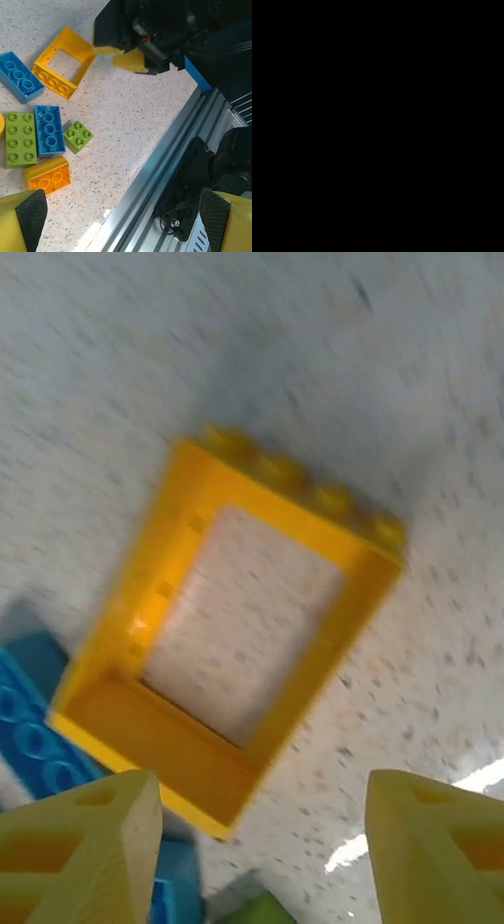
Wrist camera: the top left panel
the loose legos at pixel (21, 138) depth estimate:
23.3 centimeters
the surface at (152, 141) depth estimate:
37.0 centimeters
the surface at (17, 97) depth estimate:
26.2 centimeters
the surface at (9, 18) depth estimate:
30.7 centimeters
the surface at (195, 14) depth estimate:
19.0 centimeters
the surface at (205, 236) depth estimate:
34.8 centimeters
